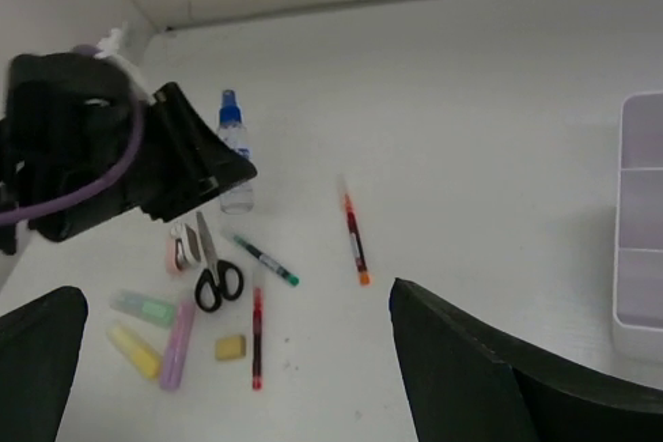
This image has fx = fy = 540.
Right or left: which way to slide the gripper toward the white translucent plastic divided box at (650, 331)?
It's right for the white translucent plastic divided box at (650, 331).

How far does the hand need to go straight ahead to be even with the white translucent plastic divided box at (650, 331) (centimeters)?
8.8 cm or so.

